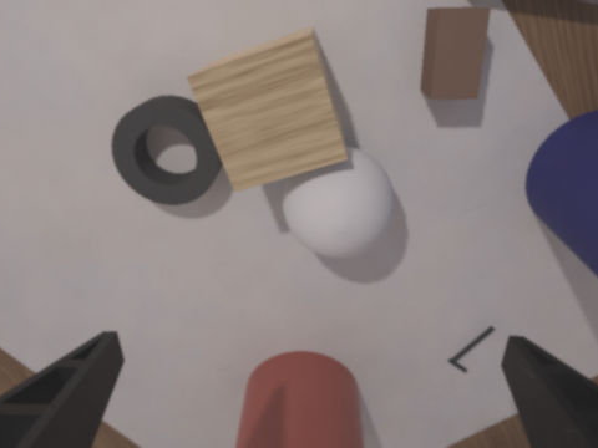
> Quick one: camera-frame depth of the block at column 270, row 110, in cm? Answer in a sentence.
The block at column 270, row 110 has a depth from the camera of 18.8 cm.
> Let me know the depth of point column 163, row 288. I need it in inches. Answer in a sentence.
Measured from the camera, point column 163, row 288 is 11.6 in away.
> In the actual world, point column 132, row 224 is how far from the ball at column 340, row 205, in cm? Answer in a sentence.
Going straight from point column 132, row 224 to the ball at column 340, row 205 covers 13.9 cm.
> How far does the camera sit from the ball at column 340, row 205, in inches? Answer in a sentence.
Looking through the camera, the ball at column 340, row 205 is about 8.0 in away.
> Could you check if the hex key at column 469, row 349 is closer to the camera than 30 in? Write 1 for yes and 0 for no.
1
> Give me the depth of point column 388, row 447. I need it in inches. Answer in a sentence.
Relative to the camera, point column 388, row 447 sits at a depth of 14.0 in.
